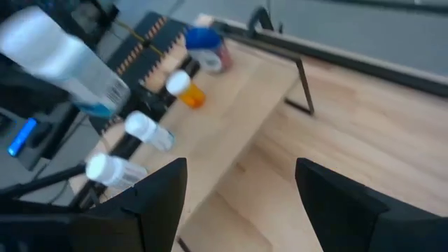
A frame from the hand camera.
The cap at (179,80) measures 4.6 cm across.
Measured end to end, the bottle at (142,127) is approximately 9.3 cm.
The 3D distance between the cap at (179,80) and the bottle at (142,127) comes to 10.4 cm.
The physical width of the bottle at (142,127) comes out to 3.9 cm.
